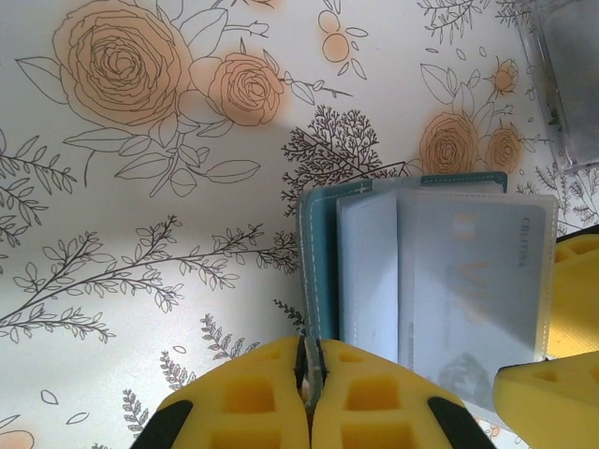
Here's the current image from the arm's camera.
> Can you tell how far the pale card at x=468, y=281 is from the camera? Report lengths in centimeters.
12.0 cm
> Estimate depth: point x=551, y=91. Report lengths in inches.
8.3 in
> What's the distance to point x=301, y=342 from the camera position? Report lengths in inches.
3.5 in
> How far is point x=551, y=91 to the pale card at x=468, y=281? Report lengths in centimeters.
16.2 cm
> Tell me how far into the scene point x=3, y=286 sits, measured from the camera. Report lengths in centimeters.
11.1 cm
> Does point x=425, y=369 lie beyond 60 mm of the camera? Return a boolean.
true
